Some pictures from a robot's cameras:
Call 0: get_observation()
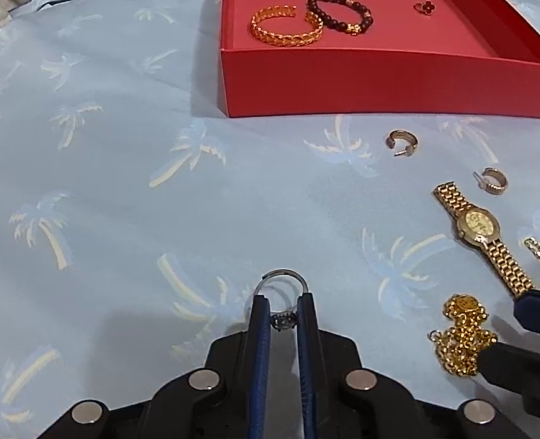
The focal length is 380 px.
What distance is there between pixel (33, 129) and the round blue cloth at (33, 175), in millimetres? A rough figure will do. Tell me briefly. Around 54 millimetres, point to point.
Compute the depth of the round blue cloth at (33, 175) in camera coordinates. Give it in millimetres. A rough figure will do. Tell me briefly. Depth: 194 millimetres.
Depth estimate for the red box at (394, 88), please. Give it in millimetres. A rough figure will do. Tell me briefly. Somewhere near 211 millimetres.
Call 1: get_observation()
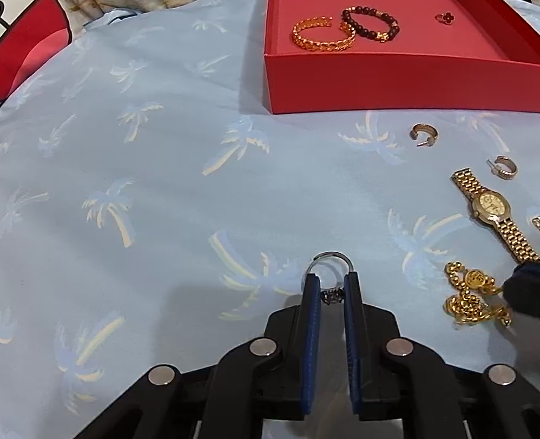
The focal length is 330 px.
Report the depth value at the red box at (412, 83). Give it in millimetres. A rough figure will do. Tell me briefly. Approximately 193 millimetres.
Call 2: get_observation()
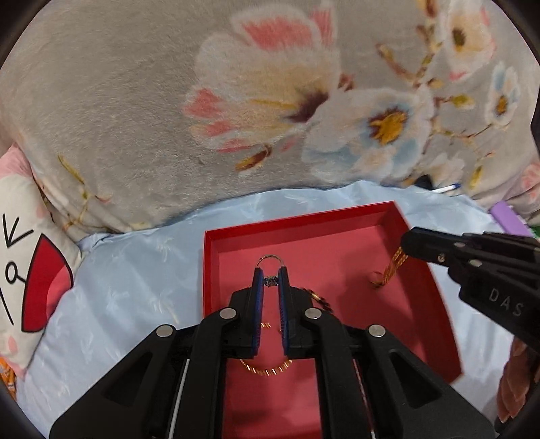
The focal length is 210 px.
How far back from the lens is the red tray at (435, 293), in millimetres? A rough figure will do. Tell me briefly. It's roughly 162 millimetres from the lens.
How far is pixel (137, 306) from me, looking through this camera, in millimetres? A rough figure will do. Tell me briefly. Pixel (137, 306) sits about 218 millimetres away.
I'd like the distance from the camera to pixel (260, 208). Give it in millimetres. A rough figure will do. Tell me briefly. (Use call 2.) Estimated at 319 millimetres.
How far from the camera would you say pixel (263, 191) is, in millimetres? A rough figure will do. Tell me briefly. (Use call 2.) The camera is 324 millimetres from pixel (263, 191).
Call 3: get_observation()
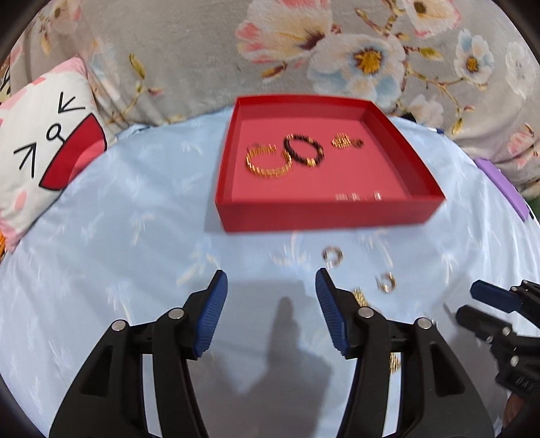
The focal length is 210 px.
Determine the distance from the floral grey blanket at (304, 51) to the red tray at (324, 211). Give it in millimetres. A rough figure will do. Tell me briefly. About 337 millimetres apart.
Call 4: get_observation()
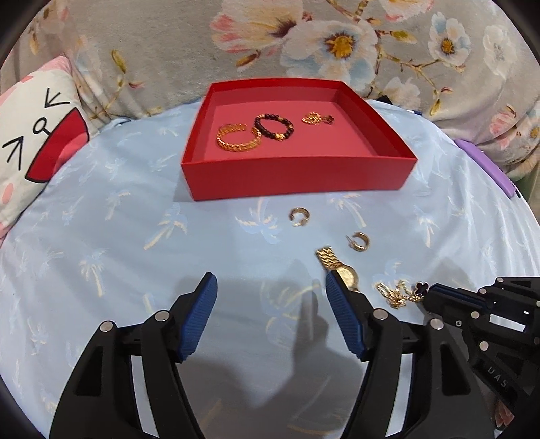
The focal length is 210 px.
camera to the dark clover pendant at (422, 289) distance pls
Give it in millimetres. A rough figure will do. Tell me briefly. About 126 millimetres from the camera.
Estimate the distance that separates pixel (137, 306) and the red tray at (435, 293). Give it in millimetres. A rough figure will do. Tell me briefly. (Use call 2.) I get 365 millimetres.
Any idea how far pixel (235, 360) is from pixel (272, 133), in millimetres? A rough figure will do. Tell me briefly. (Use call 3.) Approximately 303 millimetres.
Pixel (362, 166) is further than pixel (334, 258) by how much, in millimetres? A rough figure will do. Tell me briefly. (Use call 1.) 35 millimetres.
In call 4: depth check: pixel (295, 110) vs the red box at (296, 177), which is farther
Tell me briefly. Pixel (295, 110) is the more distant one.
